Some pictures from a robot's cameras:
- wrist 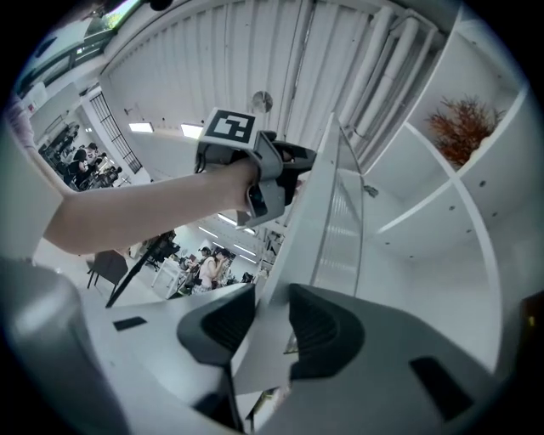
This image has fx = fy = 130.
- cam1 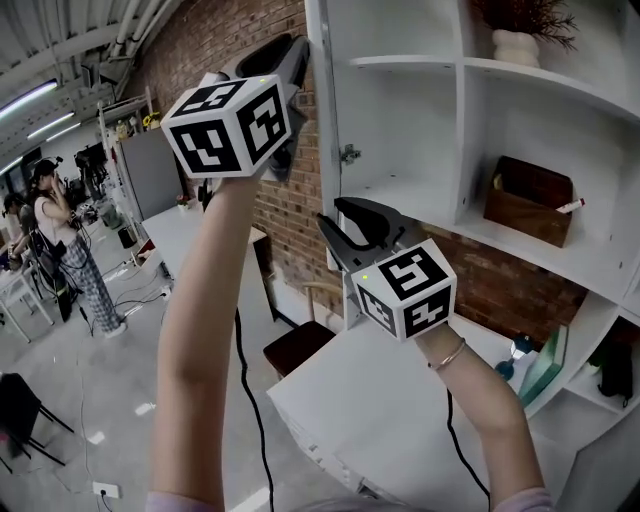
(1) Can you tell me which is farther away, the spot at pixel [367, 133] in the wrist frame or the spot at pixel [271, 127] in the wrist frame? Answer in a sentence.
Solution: It would be the spot at pixel [271, 127] in the wrist frame.
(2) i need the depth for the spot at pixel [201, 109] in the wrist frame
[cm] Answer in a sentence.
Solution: Its depth is about 146.8 cm.
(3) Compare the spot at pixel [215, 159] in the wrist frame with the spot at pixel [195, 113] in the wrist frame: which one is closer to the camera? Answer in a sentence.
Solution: That's the spot at pixel [215, 159] in the wrist frame.
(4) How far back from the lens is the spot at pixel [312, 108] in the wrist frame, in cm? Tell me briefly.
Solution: Roughly 106.5 cm from the viewpoint.
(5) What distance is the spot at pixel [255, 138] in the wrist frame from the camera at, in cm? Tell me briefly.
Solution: Close to 13.3 cm.
